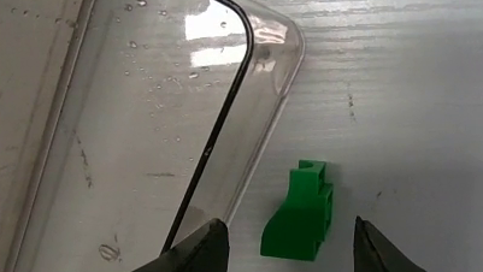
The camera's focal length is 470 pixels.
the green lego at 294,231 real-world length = 3.5 centimetres
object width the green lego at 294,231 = 1.7 centimetres
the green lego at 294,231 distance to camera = 15.7 centimetres
